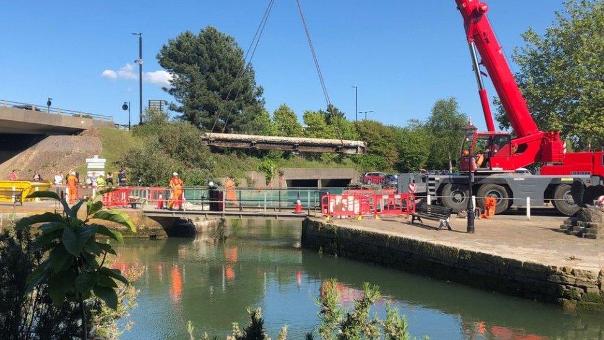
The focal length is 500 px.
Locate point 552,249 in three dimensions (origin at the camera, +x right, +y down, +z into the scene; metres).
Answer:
(6.10, 1.93, 12.12)

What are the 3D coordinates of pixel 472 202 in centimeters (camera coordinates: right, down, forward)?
(545, 105, 1591)

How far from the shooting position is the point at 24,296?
4.14 meters

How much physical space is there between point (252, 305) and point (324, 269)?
14.0 ft

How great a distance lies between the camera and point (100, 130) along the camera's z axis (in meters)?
36.5

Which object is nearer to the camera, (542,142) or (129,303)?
(129,303)

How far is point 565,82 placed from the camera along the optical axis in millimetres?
28375

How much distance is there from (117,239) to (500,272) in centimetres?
969

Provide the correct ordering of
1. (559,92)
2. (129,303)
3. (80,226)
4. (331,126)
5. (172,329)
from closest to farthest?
(80,226)
(129,303)
(172,329)
(559,92)
(331,126)

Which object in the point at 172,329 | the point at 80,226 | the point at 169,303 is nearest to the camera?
the point at 80,226

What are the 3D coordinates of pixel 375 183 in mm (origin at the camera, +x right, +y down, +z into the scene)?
(5355, 994, 36344)

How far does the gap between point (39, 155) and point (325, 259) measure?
960 inches

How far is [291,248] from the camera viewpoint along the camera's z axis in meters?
18.9

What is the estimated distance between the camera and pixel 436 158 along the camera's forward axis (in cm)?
5762

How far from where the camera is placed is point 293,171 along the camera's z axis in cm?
4259

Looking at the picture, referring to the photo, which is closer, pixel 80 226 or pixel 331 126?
pixel 80 226

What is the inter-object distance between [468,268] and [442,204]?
8.79 metres

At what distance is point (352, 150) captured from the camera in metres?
32.4

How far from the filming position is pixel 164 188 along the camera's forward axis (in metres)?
21.3

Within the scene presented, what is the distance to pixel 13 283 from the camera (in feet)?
13.7

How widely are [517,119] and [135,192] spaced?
54.1ft

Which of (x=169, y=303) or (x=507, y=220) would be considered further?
(x=507, y=220)

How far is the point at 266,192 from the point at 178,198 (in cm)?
374
